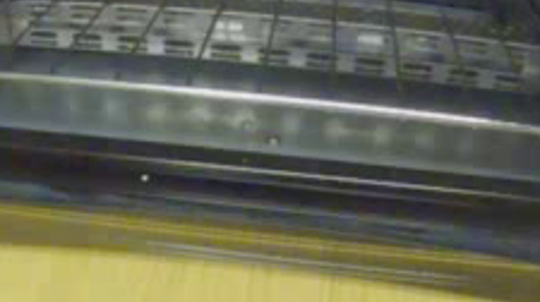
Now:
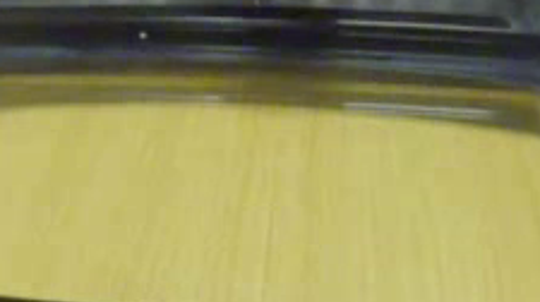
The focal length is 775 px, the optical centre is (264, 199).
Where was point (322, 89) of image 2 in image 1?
[340, 252]
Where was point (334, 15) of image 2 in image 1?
[363, 171]
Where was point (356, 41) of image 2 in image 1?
[383, 203]
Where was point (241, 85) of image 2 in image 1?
[248, 240]
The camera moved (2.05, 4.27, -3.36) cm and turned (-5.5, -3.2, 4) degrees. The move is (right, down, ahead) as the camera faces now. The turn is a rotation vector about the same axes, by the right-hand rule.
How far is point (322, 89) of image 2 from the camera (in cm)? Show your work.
Match in image 1: (340, 252)
Lens distortion: too large to triangulate
Depth ≈ 32.1 cm
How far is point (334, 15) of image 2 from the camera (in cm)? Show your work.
Match in image 1: (363, 171)
Lens distortion: too large to triangulate
Depth ≈ 29.2 cm
